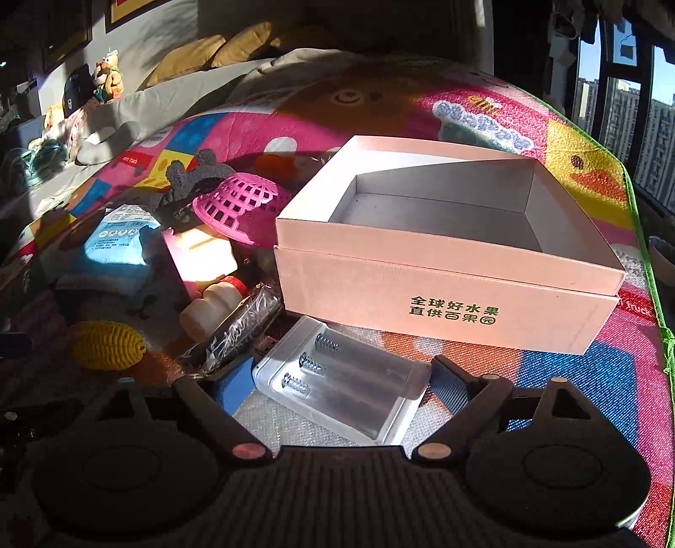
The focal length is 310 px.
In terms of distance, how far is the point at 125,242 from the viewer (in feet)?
0.660

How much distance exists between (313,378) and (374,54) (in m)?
1.022

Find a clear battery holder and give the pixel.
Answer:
(341, 387)

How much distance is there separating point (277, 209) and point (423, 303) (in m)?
0.101

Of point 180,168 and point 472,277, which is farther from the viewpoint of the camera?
point 180,168

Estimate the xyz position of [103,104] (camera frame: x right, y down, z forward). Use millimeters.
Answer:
(-1256, -952, 1091)

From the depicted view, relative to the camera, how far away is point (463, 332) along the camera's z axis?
16.9 centimetres

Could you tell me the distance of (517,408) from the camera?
0.076m

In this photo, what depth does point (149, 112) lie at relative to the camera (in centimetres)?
108.0

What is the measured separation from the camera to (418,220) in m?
0.282

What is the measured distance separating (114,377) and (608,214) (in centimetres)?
50.6

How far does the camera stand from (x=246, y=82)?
2.639 feet

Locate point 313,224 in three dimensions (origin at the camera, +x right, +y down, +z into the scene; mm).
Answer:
(-14, -30, 152)

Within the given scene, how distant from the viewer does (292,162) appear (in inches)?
14.58

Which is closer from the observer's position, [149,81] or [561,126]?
[561,126]

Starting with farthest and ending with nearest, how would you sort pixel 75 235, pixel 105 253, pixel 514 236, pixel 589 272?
1. pixel 75 235
2. pixel 514 236
3. pixel 105 253
4. pixel 589 272

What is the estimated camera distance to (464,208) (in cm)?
30.2

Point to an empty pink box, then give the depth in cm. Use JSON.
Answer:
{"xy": [446, 249], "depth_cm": 14.1}
